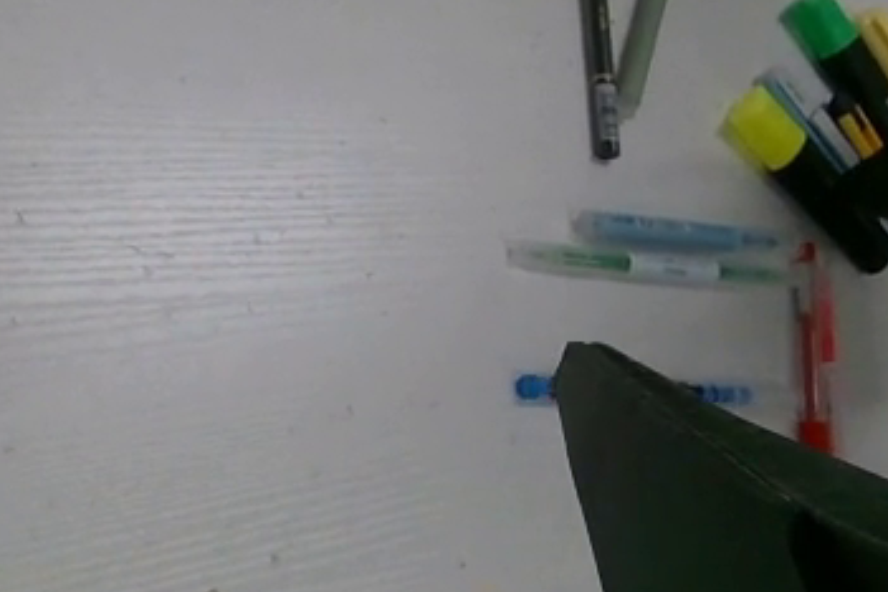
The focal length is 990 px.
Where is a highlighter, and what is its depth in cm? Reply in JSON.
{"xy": [757, 127], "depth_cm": 46.0}
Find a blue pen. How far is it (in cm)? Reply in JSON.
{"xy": [593, 226], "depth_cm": 40.4}
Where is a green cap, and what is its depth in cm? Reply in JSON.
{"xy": [818, 24], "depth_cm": 49.4}
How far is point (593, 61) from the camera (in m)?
0.43
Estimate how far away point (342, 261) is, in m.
0.36
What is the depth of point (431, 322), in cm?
36.9
